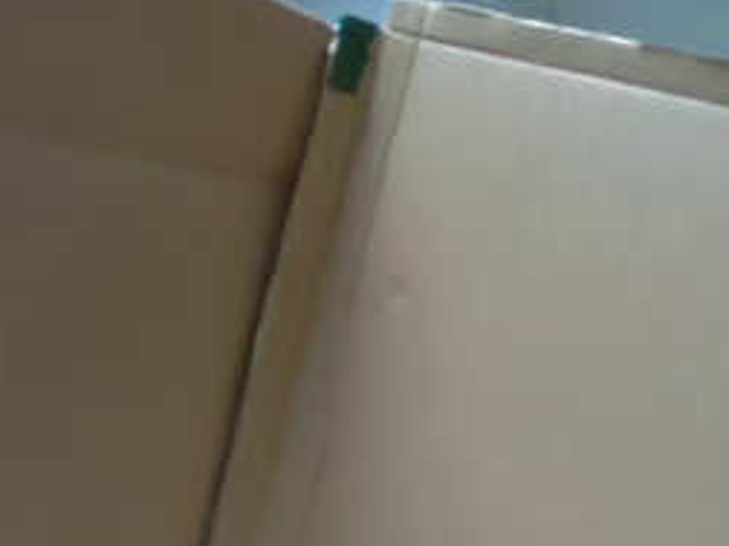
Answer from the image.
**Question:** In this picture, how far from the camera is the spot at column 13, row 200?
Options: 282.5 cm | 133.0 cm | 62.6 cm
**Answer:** 62.6 cm

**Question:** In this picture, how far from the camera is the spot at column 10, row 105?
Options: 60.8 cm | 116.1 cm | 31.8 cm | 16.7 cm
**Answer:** 60.8 cm

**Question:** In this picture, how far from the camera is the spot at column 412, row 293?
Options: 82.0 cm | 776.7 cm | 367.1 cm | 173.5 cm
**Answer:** 82.0 cm

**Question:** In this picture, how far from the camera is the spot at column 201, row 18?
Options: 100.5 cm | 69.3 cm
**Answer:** 69.3 cm

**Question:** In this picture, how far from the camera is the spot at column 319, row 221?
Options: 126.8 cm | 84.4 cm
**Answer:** 84.4 cm

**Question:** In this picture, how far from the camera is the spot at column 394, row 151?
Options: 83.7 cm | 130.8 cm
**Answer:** 83.7 cm

